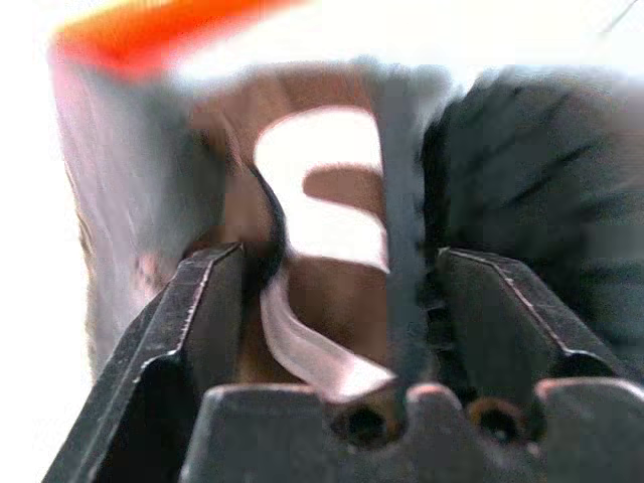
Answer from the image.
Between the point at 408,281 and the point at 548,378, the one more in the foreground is the point at 548,378.
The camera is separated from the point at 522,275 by 7.8 cm.
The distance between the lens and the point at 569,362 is 6.2 cm.
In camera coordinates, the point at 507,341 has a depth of 7.4 cm.
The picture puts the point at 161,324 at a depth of 6.4 cm.
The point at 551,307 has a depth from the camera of 7.0 cm.
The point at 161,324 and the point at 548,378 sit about 6.3 cm from each other.
